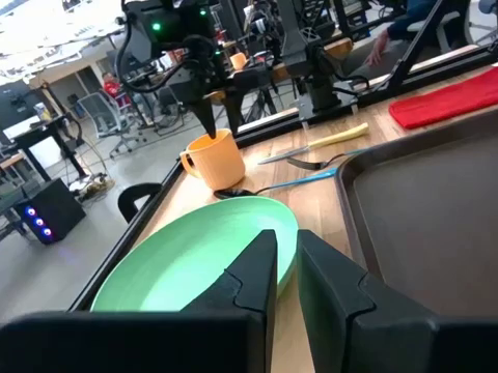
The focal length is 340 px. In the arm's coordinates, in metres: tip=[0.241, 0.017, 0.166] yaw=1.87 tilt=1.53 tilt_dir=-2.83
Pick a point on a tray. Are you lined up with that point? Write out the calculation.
Tray: at (466, 195)
Where the gripper would land if it went straight down: below the picture
Offset right in the picture ≈ 0.166 m
Offset up in the picture ≈ 0.237 m
Picture right, in the arm's axes = (cos(yaw), sin(yaw)) = (cos(1.87), sin(1.87)) = (-0.295, 0.956)
Picture up, in the arm's axes = (-sin(yaw), cos(yaw)) = (-0.956, -0.295)
Move = offset right * picture right + offset up * picture up = 0.166 * (-0.295, 0.956) + 0.237 * (-0.956, -0.295) = (-0.276, 0.089) m
New position = tip + move = (0.241, 0.017) + (-0.276, 0.089) = (-0.035, 0.106) m
Length of the move = sqrt((-0.276)^2 + 0.089^2) = 0.290 m
Lined up (within 0.02 m)? 0.290 >= 0.02, so no
